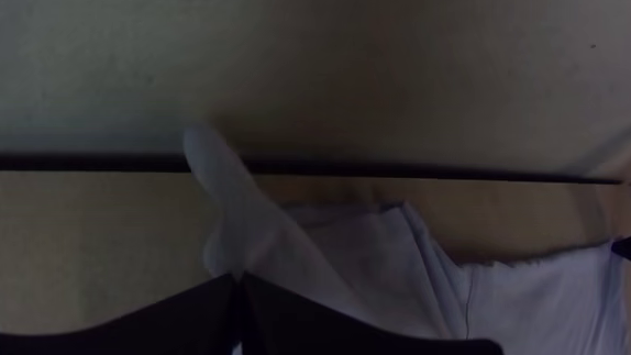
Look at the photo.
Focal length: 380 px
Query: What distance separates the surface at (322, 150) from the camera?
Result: The camera is 24.2 centimeters from the surface at (322, 150).
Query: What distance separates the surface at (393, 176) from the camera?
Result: The camera is 28.6 centimeters from the surface at (393, 176).
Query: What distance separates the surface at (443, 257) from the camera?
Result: The camera is 24.0 centimeters from the surface at (443, 257).
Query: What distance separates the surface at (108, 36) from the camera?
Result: The camera is 12.2 centimeters from the surface at (108, 36).
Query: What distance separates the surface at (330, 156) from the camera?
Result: The camera is 25.2 centimeters from the surface at (330, 156).
